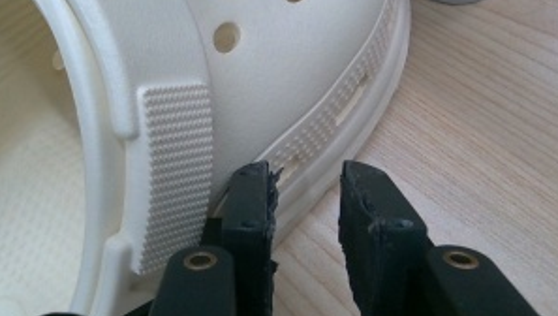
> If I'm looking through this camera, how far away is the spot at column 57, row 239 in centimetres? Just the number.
15.3
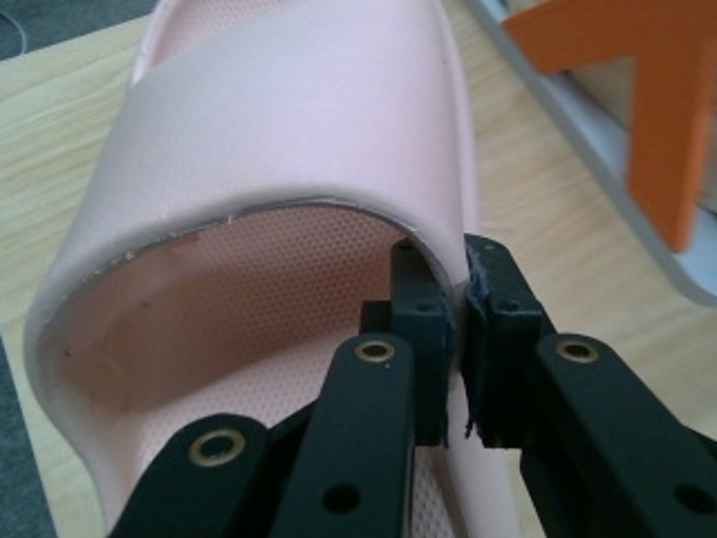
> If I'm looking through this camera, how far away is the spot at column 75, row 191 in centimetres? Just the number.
22.8
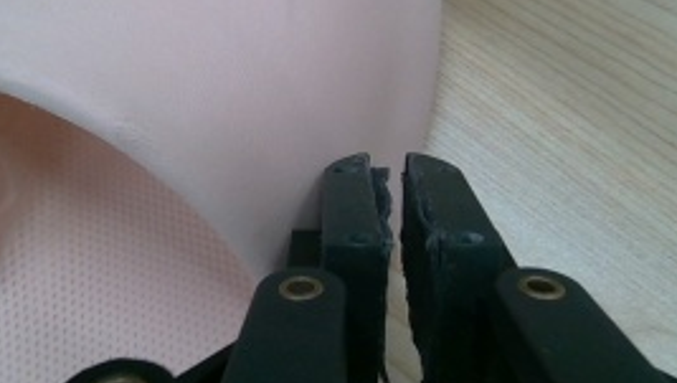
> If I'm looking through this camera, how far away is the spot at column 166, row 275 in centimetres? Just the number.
14.6
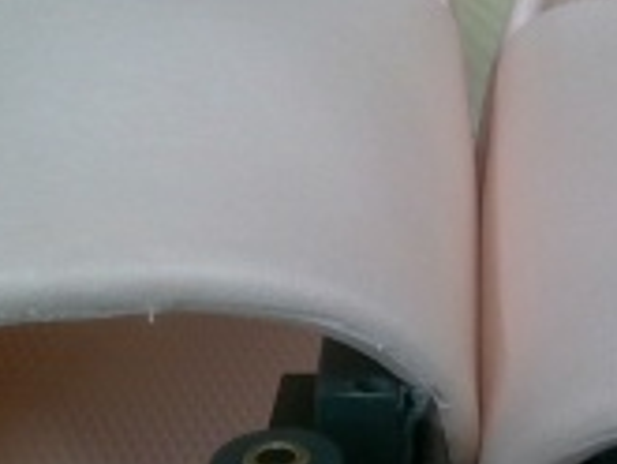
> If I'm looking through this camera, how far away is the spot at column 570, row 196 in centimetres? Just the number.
9.0
